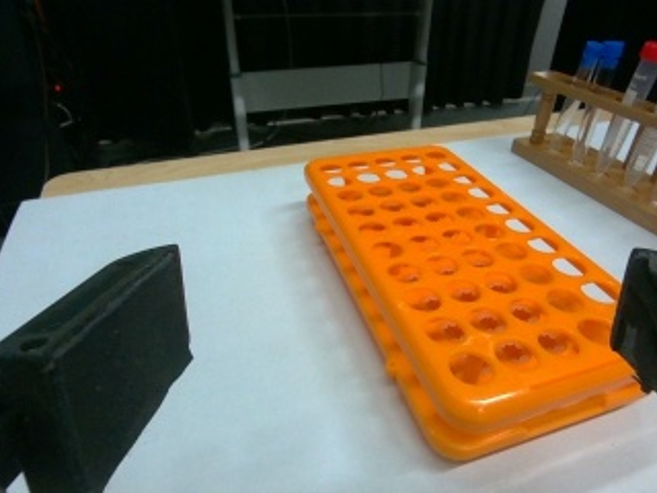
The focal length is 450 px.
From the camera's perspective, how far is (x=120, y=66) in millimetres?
1660

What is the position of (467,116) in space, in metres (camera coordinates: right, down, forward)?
(0.783, -0.734, 2.464)

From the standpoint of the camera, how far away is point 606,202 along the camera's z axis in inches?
15.20

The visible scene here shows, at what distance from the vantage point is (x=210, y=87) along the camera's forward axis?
2.106m

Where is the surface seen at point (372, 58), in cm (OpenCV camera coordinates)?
(21.4, -89.6, 211.4)

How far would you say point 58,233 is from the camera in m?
0.359

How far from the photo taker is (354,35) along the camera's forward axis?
6.602ft

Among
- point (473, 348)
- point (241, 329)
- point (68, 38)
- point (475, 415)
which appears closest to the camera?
point (475, 415)

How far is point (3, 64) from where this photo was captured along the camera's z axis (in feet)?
3.836

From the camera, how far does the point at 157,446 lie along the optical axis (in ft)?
0.686

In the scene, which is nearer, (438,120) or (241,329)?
(241,329)

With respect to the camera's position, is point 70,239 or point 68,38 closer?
point 70,239

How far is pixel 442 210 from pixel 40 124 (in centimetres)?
135.5

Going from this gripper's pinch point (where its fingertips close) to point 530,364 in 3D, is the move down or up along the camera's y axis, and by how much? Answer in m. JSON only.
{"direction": "down", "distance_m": 0.043}

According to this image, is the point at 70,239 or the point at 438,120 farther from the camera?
the point at 438,120

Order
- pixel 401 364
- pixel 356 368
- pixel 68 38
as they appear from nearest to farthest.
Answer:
pixel 401 364
pixel 356 368
pixel 68 38

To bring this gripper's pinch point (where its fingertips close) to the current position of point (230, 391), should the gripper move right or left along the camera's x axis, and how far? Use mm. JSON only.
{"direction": "left", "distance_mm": 67}

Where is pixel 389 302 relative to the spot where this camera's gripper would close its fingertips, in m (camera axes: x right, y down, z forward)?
(0.013, 0.020, 0.105)

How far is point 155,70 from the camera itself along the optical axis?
158.5 centimetres

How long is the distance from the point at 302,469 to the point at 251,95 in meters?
1.695

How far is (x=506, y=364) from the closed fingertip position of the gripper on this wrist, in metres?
0.101

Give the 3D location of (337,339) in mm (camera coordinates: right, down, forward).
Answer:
(6, 55, 261)

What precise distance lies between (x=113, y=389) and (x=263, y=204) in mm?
331

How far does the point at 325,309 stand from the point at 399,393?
0.075 meters

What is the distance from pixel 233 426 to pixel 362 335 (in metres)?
0.088

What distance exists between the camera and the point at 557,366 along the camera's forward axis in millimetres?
180

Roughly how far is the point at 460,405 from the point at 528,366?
0.039 meters
